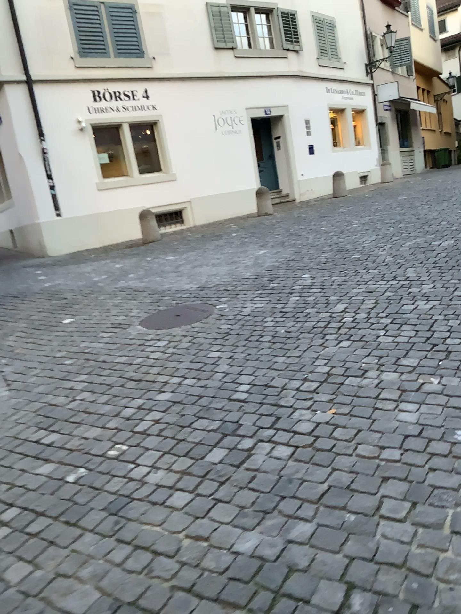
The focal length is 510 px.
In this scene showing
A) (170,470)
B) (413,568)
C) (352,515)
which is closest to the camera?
(413,568)

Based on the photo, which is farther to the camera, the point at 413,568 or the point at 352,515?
the point at 352,515

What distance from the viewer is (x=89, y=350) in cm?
446

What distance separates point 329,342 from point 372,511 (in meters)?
1.74

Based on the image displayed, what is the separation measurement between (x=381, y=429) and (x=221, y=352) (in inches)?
63.5

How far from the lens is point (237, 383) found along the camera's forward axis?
128 inches

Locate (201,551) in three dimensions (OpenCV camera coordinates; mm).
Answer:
(-101, 922, 1877)

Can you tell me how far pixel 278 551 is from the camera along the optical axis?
1800mm

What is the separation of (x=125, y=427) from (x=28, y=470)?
21.5 inches

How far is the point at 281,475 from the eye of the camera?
7.31 ft

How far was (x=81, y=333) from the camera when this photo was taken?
196 inches

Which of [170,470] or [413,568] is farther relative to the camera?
[170,470]

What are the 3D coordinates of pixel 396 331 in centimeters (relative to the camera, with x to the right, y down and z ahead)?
(115, 21, 354)

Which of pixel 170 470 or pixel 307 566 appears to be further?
pixel 170 470

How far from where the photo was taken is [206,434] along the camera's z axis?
2699mm

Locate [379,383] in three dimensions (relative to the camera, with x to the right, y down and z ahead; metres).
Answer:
(0.84, 0.47, 2.86)

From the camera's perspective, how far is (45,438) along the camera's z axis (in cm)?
301

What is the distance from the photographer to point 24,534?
2.17 metres

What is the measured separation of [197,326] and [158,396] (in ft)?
4.22

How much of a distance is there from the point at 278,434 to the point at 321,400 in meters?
0.38

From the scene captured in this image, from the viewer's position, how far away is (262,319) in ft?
14.3

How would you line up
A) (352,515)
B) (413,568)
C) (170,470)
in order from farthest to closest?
(170,470) → (352,515) → (413,568)

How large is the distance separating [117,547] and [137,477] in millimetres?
452
